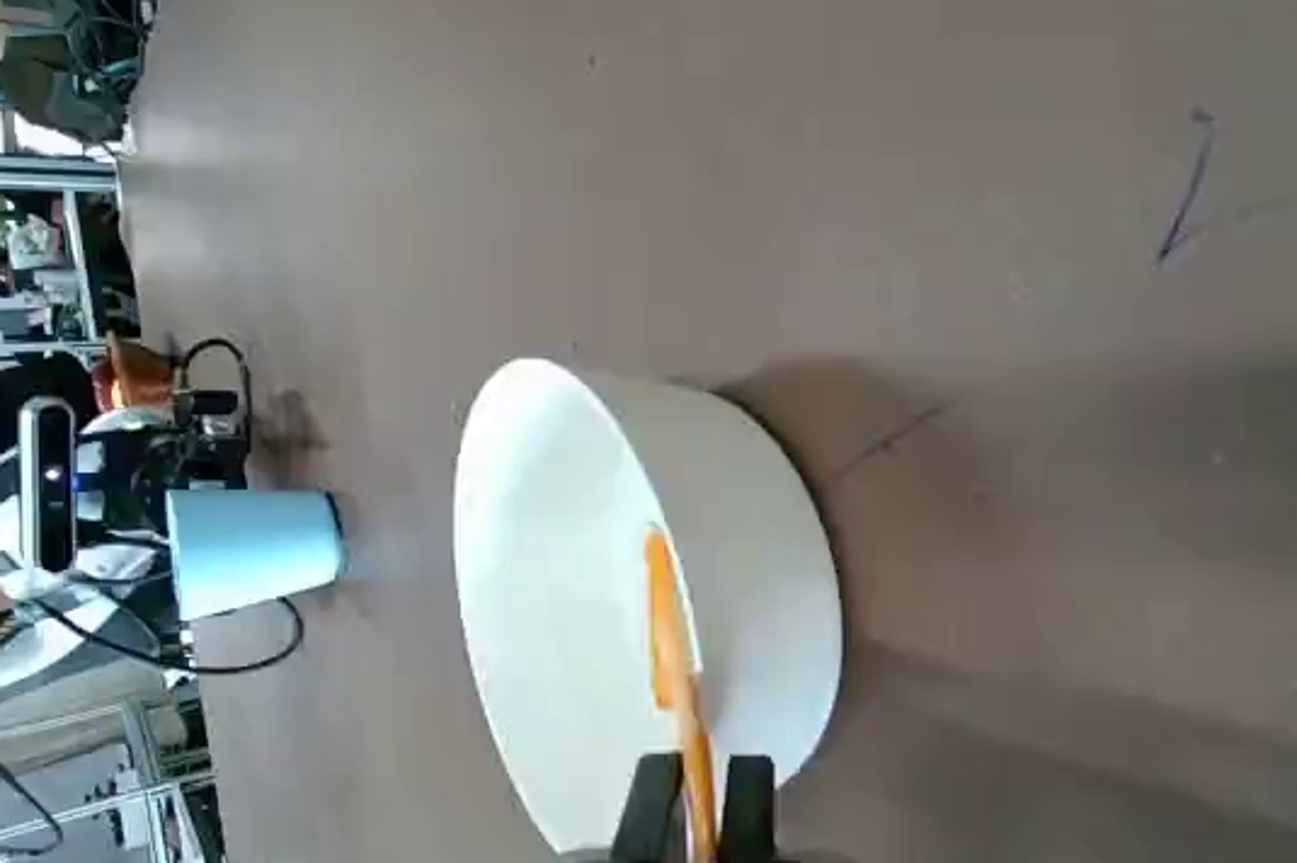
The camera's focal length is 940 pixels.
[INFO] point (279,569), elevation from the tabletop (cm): 3.7
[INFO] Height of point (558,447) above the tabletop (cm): 2.8
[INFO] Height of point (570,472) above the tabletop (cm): 2.4
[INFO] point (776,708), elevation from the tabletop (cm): 2.6
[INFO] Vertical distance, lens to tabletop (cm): 12.9
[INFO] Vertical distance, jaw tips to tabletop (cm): 5.0
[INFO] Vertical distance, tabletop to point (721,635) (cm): 4.0
